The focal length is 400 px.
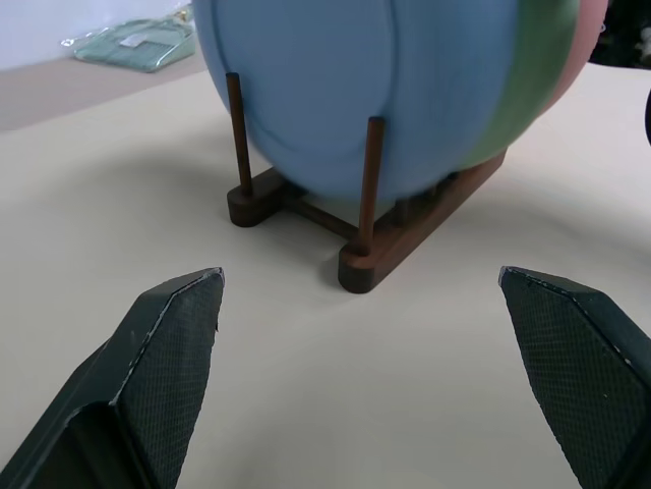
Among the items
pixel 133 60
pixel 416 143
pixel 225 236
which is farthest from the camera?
pixel 133 60

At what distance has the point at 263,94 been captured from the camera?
0.212 metres

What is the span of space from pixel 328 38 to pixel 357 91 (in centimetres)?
2.5

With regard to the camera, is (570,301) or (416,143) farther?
(416,143)

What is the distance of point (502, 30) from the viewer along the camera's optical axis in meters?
0.144

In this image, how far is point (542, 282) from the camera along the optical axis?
8.4cm

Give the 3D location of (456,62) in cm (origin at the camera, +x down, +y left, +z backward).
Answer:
(-6.8, -4.8, -14.8)

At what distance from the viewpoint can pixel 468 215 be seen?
11.17 inches

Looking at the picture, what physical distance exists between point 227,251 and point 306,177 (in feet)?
0.221

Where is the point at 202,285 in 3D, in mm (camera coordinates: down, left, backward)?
(9, 27, -88)

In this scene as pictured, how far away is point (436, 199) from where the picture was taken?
0.859 ft

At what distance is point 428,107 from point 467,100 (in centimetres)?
1.5

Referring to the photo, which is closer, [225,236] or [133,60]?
[225,236]

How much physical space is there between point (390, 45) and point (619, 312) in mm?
125

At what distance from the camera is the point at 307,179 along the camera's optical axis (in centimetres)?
23.3

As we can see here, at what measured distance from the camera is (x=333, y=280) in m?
0.230

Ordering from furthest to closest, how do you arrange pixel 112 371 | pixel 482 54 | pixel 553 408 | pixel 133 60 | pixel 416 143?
1. pixel 133 60
2. pixel 416 143
3. pixel 482 54
4. pixel 553 408
5. pixel 112 371

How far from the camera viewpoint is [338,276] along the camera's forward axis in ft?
0.747

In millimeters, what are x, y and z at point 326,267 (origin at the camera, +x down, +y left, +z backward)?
(13, 0, -238)

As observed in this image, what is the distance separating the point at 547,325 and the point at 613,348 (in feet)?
0.061

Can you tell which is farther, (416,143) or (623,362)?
(416,143)

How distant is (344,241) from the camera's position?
0.840 feet

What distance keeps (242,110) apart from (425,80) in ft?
0.368
